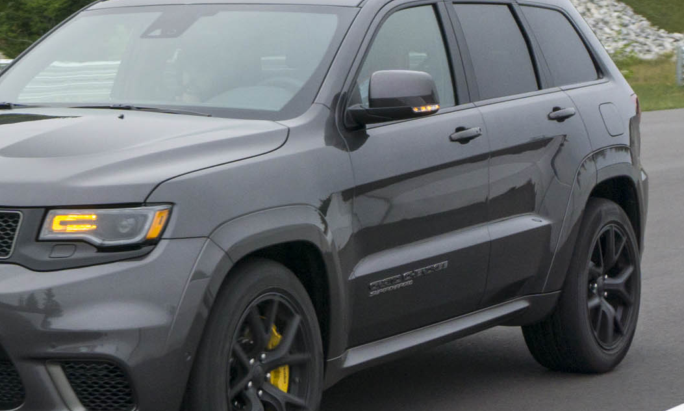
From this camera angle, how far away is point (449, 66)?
675 centimetres

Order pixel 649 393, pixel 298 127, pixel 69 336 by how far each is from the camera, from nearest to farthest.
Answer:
pixel 69 336 < pixel 298 127 < pixel 649 393

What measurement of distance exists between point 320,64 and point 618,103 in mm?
2357

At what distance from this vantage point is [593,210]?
745 cm

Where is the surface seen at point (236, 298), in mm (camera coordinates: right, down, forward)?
(-356, 312, 5116)

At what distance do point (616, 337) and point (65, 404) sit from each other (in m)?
3.55

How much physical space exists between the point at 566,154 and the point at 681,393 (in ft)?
3.92

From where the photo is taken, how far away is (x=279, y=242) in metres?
5.33

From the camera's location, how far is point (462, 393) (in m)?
7.11

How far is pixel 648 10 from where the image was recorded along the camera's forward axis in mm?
81702

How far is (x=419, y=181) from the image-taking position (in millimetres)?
6151

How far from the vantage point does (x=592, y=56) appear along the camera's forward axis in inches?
316

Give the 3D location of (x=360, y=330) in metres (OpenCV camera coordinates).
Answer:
(0.07, 0.48, 5.83)

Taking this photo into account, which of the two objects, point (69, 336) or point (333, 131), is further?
point (333, 131)

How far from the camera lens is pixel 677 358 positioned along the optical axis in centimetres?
787

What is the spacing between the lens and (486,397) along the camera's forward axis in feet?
23.1

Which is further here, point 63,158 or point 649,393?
point 649,393

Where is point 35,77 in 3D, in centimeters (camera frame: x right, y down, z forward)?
(-134, -56, 657)

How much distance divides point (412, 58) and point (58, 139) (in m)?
1.82

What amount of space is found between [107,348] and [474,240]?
84.7 inches

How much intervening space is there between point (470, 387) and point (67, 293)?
292cm

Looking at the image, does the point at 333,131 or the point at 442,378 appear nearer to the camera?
the point at 333,131

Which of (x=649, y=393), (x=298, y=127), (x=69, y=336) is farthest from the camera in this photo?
(x=649, y=393)
